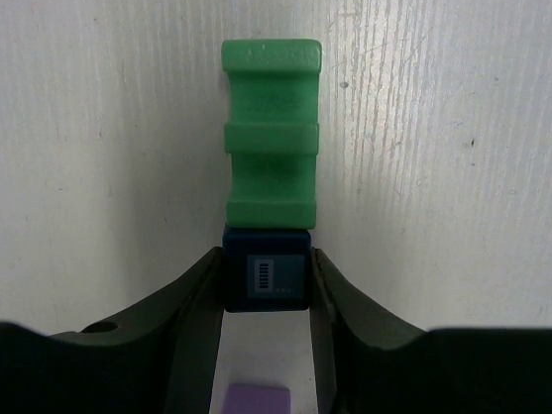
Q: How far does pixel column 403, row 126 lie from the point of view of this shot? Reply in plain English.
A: 148 mm or so.
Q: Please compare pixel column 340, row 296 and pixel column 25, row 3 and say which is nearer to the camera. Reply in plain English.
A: Closer: pixel column 340, row 296
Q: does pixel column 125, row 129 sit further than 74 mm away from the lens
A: Yes.
